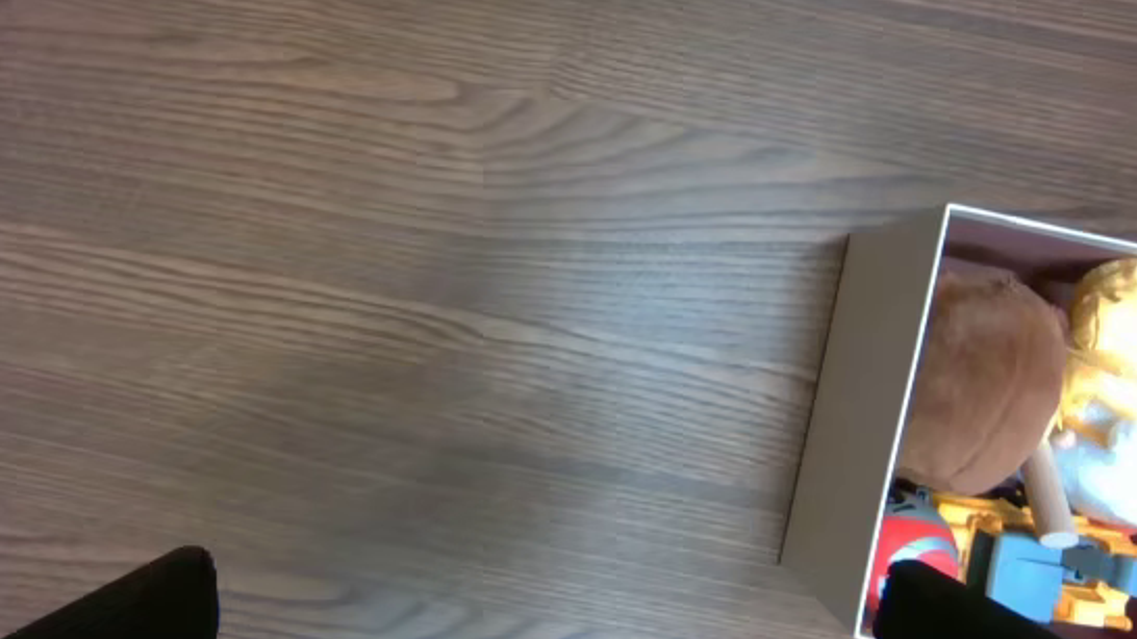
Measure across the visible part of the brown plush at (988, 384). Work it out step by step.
Actual span: about 10.6 cm
Edges: (964, 494), (1012, 275)
Apparent span = sqrt((1012 - 964)^2 + (494 - 275)^2) = 224 px
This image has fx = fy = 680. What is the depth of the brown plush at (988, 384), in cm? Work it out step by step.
Depth = focal length * actual span / apparent span = 680 * 10.6 / 224 = 32.2 cm
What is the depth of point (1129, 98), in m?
0.385
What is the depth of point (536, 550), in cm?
37.7
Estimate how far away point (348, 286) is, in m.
0.373
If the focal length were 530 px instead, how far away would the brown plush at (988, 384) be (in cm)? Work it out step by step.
Depth = focal length * actual span / apparent span = 530 * 10.6 / 224 = 25.1 cm
